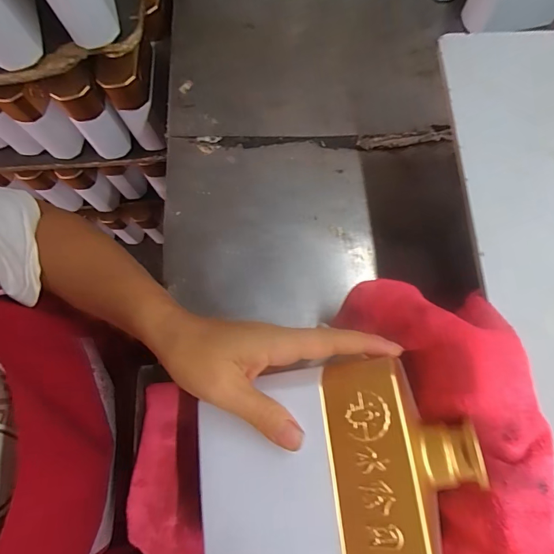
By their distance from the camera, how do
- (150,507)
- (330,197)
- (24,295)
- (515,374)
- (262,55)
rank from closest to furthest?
(515,374) < (150,507) < (24,295) < (330,197) < (262,55)

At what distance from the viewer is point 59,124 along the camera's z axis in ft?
1.838

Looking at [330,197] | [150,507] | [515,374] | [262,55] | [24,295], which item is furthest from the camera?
[262,55]

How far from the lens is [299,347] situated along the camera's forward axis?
9.29 inches

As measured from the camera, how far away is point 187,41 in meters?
0.453

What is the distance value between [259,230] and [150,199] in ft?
1.515

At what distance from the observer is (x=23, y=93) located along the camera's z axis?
1.633ft

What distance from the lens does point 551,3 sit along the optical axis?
0.430 meters

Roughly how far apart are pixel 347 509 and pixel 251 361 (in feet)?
0.313

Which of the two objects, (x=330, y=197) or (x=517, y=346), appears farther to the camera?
(x=330, y=197)

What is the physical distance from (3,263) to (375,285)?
11.37 inches

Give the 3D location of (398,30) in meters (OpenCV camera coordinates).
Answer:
(0.147, -0.298, 0.463)

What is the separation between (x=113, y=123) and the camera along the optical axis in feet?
1.811

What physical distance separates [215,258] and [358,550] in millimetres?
265

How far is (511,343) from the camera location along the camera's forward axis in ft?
0.707

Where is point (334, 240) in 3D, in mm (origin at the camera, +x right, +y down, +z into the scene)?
(59, -37, 392)

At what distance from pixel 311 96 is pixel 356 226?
6.64 inches

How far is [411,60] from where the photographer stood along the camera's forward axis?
0.461 metres

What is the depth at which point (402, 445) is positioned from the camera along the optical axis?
7.96 inches

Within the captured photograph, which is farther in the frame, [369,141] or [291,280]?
[369,141]

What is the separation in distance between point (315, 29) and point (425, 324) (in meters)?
0.396

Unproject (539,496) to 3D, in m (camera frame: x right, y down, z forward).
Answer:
(0.134, 0.112, 0.194)
